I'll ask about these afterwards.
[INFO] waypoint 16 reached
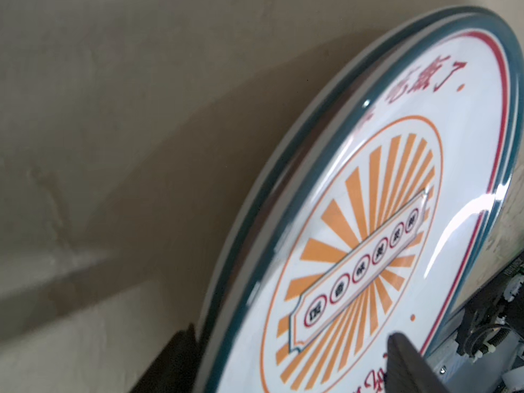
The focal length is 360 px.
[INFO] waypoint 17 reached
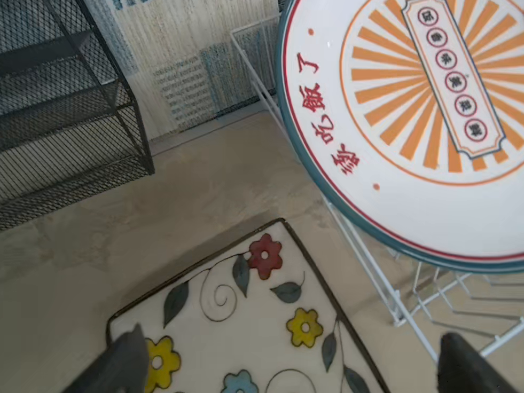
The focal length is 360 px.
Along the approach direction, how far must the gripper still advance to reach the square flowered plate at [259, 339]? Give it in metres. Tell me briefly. 0.172 m.
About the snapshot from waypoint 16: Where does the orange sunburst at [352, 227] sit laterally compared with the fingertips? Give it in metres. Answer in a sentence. It's 0.021 m to the right.
